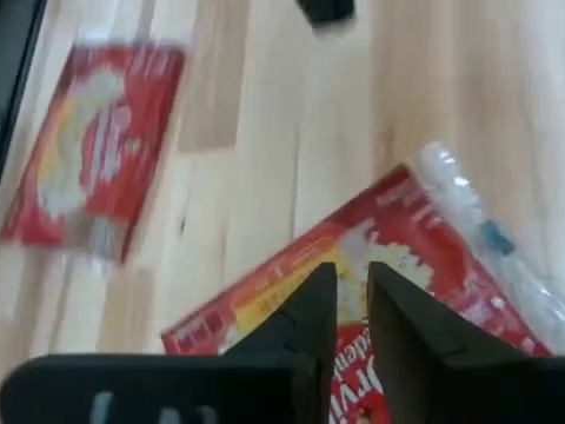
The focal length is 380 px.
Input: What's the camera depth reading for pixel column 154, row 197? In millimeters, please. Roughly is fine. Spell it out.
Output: Two hundred fifty-nine millimetres.
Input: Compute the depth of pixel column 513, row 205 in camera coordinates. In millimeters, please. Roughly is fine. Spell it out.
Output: One hundred sixty-four millimetres.
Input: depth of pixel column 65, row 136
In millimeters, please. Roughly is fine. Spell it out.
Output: Two hundred ninety-one millimetres.
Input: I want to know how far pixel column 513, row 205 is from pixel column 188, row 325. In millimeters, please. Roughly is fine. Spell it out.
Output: One hundred seventy millimetres.
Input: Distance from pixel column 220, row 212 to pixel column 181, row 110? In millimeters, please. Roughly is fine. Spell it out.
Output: Eighty-five millimetres.
